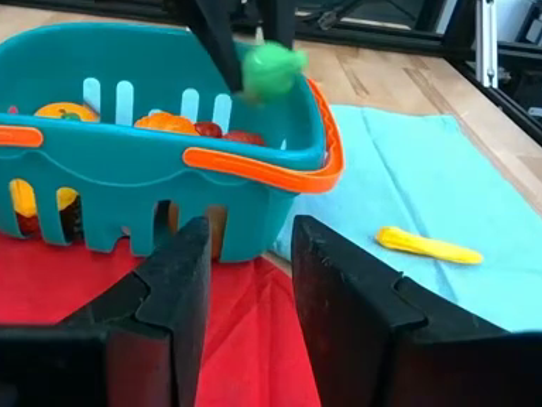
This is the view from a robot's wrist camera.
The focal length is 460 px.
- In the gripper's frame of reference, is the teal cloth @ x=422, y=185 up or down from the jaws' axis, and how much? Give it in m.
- 0.102 m down
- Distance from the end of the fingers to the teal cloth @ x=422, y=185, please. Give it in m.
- around 0.333 m
